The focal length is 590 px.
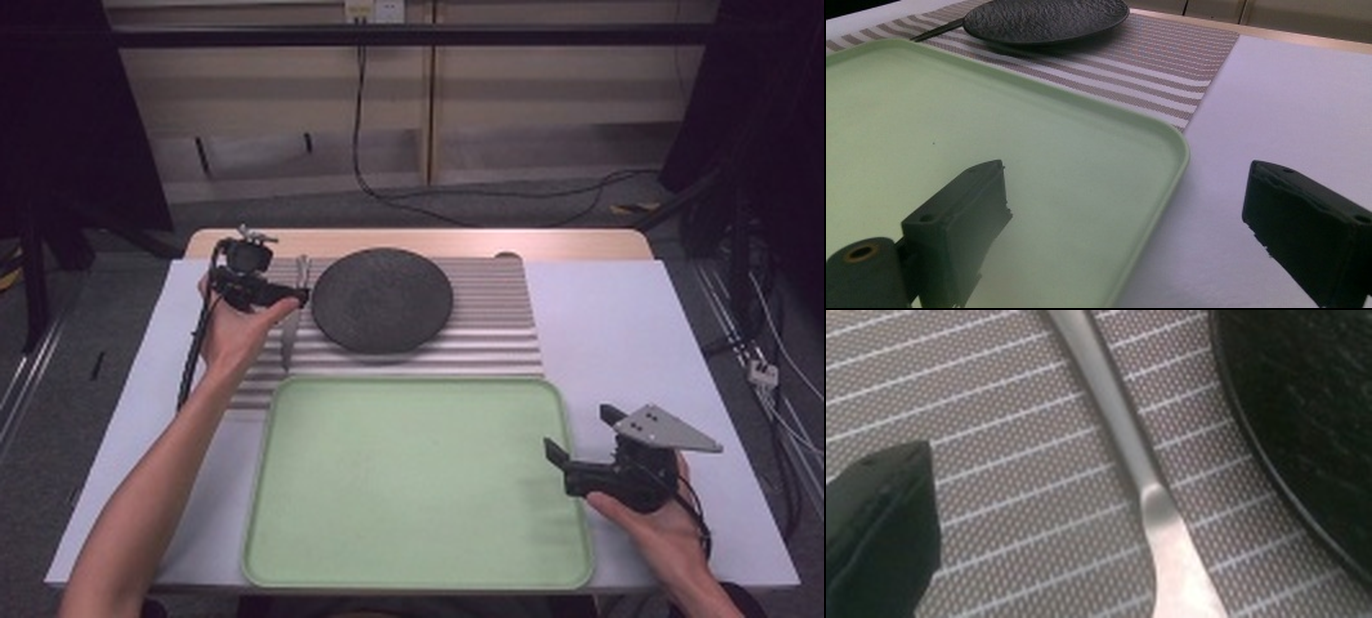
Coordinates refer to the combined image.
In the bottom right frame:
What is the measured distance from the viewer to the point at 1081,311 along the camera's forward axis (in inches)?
7.39

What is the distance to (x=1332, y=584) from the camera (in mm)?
152

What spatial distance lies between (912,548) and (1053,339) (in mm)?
114

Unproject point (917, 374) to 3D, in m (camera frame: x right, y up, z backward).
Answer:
(-0.056, 0.028, -0.183)

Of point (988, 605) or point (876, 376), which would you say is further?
point (876, 376)

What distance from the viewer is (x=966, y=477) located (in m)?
0.168

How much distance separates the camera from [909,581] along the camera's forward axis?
86 mm

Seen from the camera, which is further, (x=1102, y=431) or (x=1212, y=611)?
(x=1102, y=431)

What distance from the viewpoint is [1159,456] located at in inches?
6.67

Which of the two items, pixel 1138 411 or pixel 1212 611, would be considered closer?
pixel 1212 611

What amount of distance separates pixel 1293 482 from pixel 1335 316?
6.2 cm

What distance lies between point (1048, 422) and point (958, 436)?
1.04 inches

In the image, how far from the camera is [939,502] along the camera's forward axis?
165 mm

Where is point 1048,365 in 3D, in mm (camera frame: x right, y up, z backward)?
(-16, 31, -183)

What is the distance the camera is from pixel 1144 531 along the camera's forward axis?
15.9 centimetres

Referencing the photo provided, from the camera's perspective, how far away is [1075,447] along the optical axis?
0.171 meters

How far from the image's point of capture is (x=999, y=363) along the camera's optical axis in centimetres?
18.4

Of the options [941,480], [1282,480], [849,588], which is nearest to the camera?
[849,588]

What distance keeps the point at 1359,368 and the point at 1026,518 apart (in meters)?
0.103

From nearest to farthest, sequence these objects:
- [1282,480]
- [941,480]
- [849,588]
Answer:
[849,588] → [1282,480] → [941,480]

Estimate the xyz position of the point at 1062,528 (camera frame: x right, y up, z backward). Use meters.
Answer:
(-0.010, -0.017, -0.160)

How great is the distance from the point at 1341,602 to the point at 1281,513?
27mm
